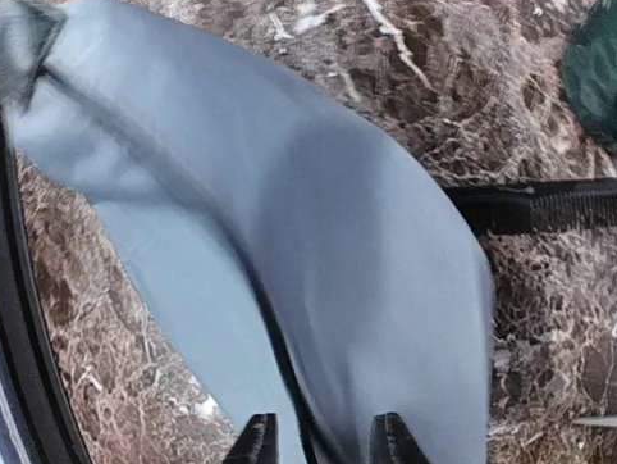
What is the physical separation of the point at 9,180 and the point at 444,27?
268 millimetres

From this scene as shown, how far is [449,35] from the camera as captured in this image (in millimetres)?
196

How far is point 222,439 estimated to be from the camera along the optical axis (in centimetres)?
21.4

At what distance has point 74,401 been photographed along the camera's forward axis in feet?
0.744

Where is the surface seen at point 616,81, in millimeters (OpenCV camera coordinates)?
(120, -58, 135)

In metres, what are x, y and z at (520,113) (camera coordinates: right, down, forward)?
(0.103, -0.057, 0.192)

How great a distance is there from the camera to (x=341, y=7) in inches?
7.97

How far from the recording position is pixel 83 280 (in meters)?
0.223

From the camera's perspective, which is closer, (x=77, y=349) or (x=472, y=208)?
(x=472, y=208)

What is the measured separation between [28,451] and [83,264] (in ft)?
0.482

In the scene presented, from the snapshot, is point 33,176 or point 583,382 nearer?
point 583,382

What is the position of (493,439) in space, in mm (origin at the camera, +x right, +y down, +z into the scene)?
(94, 108, 196)

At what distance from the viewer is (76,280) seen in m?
0.224

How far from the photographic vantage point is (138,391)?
220mm

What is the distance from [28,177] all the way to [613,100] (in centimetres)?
30.8

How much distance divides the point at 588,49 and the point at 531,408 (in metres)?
0.174

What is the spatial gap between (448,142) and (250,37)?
11.3 cm

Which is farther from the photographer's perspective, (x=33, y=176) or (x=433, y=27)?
(x=33, y=176)

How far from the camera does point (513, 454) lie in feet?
0.638

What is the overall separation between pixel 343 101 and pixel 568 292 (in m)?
0.146

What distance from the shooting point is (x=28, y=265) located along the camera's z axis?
0.229 m
